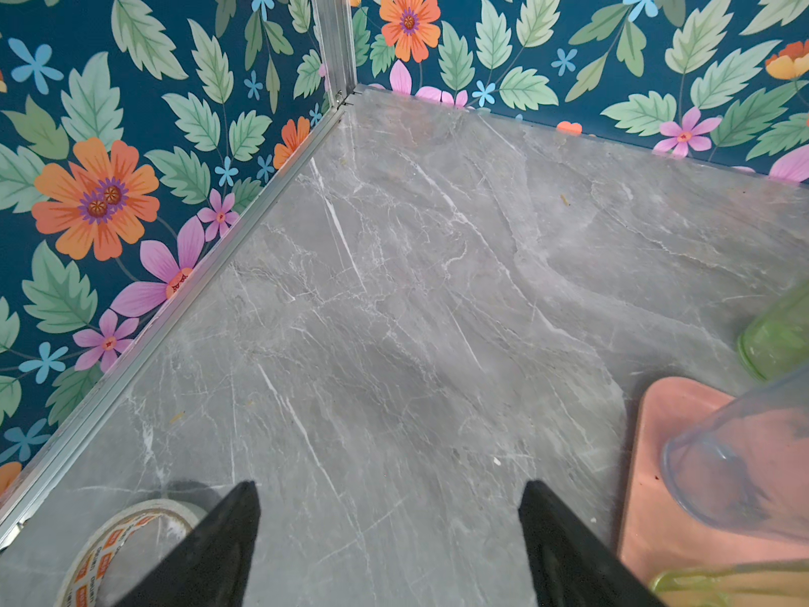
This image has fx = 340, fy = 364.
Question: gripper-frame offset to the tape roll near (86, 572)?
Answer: Left by 189 millimeters / down by 146 millimeters / forward by 60 millimeters

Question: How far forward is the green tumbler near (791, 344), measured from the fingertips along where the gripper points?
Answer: 143 millimeters

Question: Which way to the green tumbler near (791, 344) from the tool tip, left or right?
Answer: Right

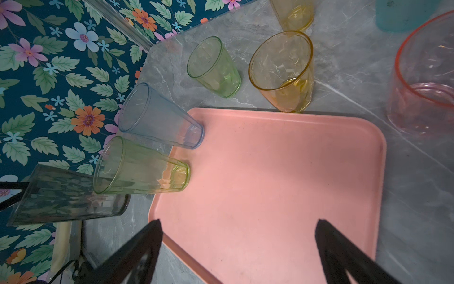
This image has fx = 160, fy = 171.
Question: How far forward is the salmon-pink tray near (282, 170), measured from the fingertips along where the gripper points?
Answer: 135 millimeters

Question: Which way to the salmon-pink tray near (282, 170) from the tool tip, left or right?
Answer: Right

